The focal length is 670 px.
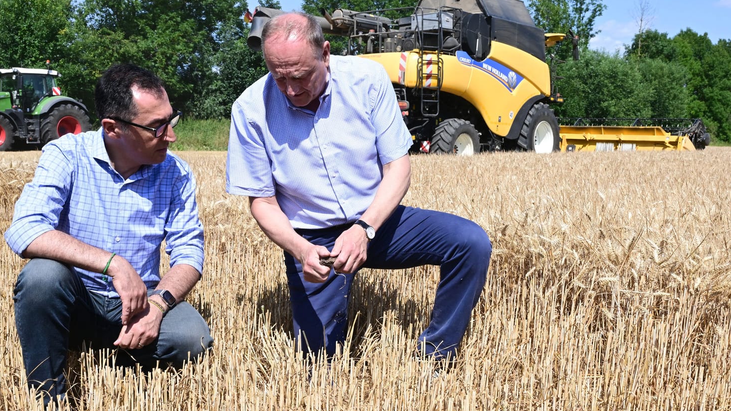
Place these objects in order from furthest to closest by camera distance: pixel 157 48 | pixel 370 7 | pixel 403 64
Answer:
1. pixel 370 7
2. pixel 157 48
3. pixel 403 64

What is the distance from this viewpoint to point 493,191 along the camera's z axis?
6.44 metres

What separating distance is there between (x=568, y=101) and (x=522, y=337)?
38476 mm

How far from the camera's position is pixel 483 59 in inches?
515

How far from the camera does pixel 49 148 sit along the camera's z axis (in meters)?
2.92

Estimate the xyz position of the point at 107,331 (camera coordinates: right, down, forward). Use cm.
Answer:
(-109, 53, 291)

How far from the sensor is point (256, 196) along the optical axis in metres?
3.06

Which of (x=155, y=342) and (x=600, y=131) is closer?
(x=155, y=342)

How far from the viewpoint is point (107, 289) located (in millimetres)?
2874

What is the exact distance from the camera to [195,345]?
291 cm

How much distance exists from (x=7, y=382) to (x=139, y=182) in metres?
0.97

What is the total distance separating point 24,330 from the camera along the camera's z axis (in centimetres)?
260

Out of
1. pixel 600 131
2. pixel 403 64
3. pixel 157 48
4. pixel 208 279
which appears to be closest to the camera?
pixel 208 279

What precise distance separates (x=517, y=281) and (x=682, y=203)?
2.31m

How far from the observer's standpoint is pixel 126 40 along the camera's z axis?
118 ft

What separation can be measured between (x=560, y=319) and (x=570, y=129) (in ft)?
50.1

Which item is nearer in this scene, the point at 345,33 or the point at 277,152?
the point at 277,152

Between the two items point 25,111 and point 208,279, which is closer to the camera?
point 208,279

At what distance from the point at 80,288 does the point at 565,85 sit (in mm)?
39374

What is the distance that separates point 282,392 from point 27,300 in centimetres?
101

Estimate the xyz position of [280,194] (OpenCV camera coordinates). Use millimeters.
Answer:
(-399, -51, 3203)

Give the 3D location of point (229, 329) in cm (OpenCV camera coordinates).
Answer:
(-67, 61, 336)

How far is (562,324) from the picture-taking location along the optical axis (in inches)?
127
